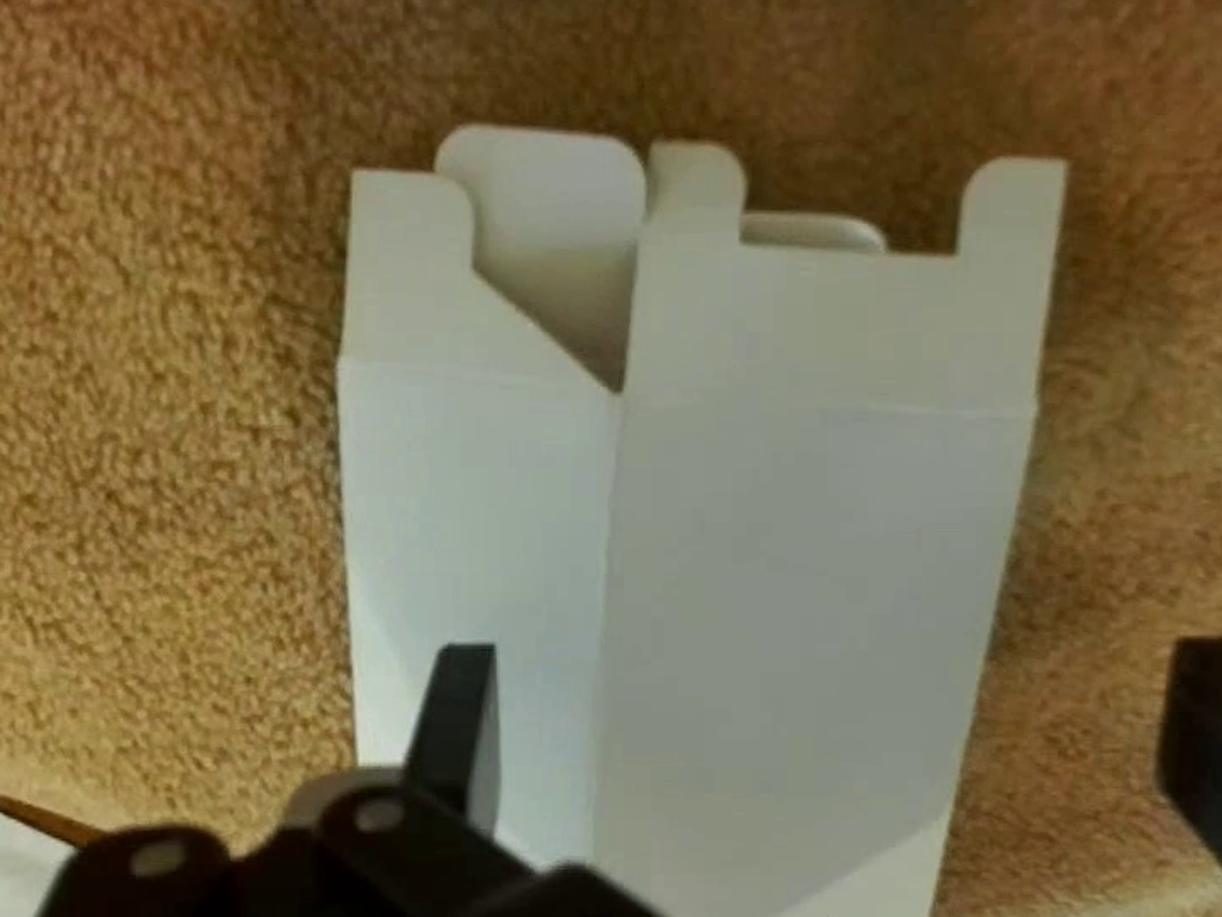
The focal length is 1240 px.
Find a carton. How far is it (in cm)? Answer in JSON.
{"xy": [800, 578], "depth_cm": 16.6}
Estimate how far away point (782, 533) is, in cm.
16.4
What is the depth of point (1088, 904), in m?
0.219
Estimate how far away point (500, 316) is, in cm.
16.1
